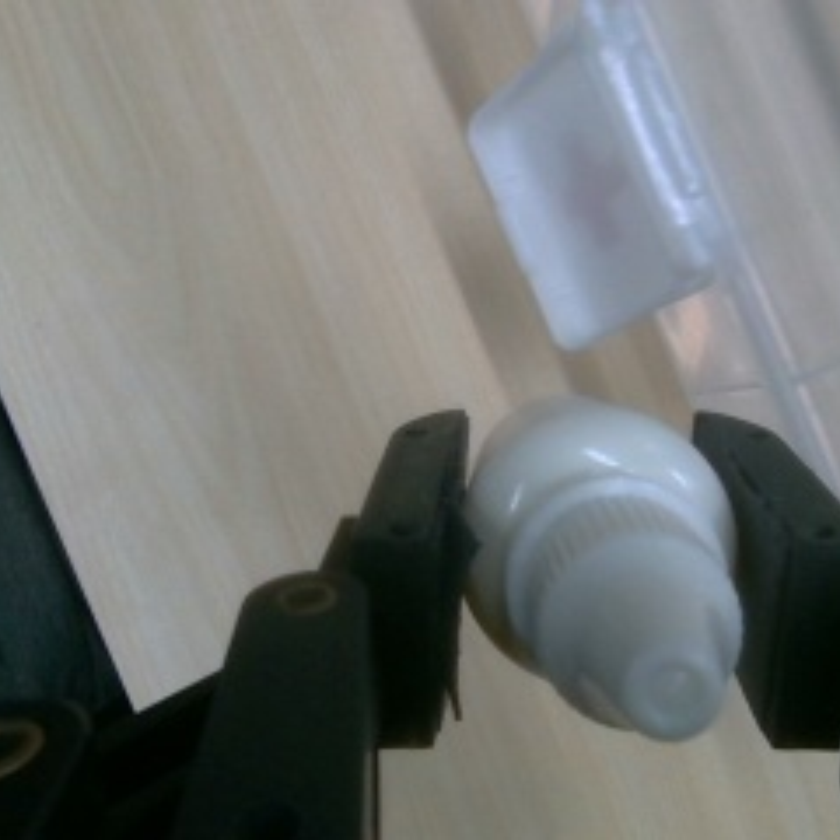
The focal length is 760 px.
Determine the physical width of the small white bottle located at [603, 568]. 2.8 cm
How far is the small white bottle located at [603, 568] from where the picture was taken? 7.0 cm
